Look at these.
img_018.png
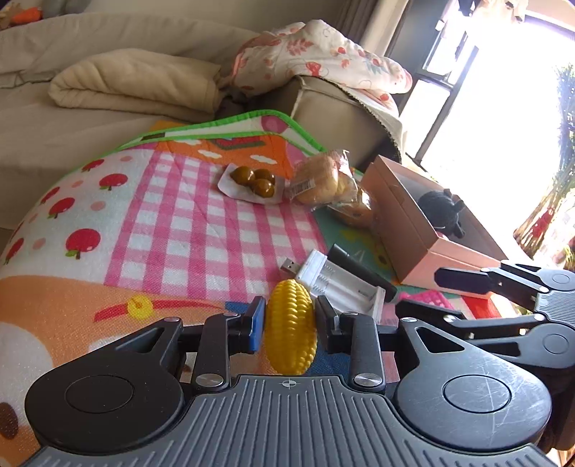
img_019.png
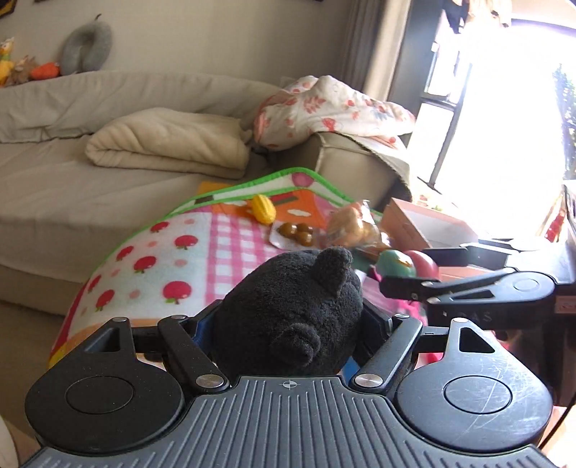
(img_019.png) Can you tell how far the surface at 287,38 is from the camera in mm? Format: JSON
{"answer_mm": 1012}

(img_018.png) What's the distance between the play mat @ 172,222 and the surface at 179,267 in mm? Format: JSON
{"answer_mm": 49}

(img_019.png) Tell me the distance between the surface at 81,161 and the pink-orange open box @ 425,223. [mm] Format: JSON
{"answer_mm": 888}

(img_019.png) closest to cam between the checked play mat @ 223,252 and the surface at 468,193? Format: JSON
{"answer": "checked play mat @ 223,252"}

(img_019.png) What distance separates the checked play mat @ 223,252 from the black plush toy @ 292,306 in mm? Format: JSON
{"answer_mm": 234}

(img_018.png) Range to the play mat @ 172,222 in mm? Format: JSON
{"answer_mm": 212}

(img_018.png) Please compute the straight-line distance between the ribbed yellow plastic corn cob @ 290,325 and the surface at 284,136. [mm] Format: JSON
{"answer_mm": 370}

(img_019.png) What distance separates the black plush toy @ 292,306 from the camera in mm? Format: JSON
{"answer_mm": 97}

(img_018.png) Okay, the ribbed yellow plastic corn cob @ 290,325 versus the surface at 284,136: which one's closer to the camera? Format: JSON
{"answer": "ribbed yellow plastic corn cob @ 290,325"}

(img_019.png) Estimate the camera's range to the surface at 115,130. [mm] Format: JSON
{"answer_mm": 549}

